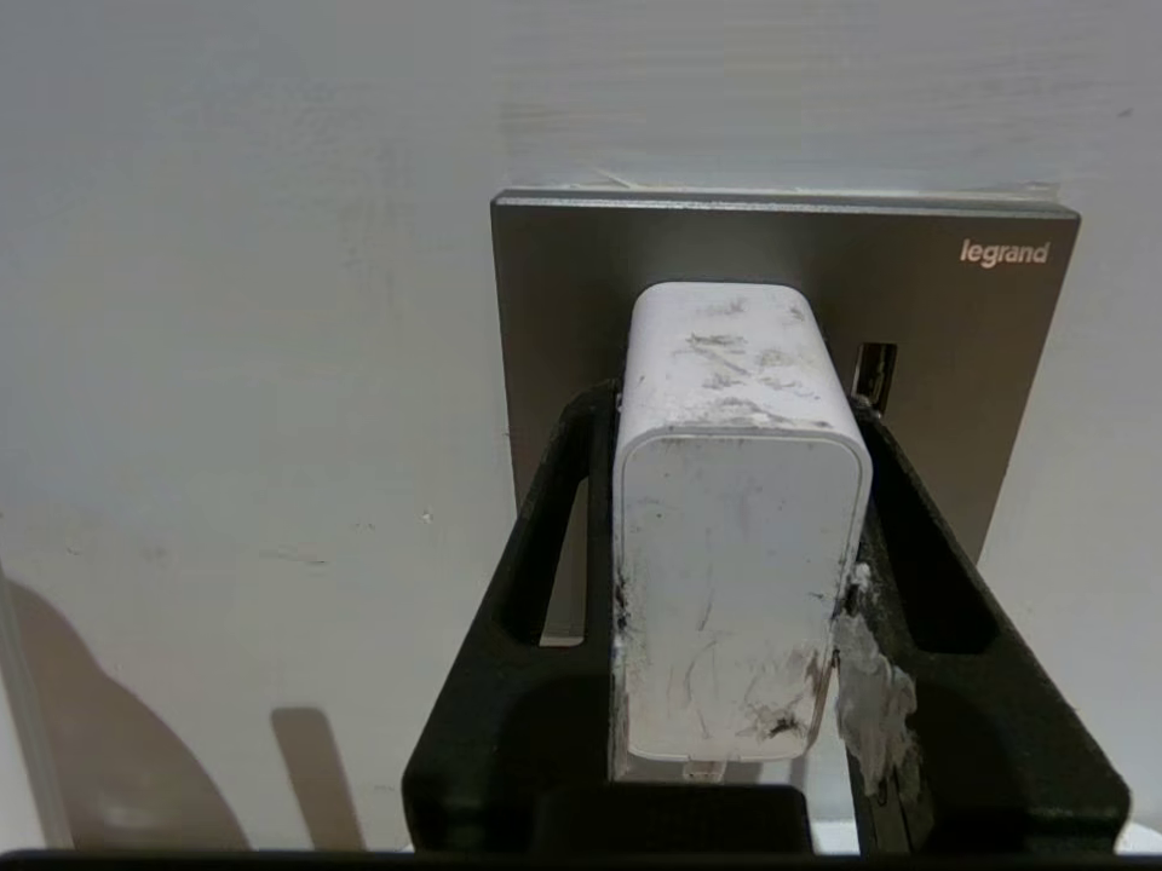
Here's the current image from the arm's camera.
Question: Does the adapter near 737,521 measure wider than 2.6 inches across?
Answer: no

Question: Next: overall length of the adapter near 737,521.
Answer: 3 inches

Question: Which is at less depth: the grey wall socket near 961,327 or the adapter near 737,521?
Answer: the adapter

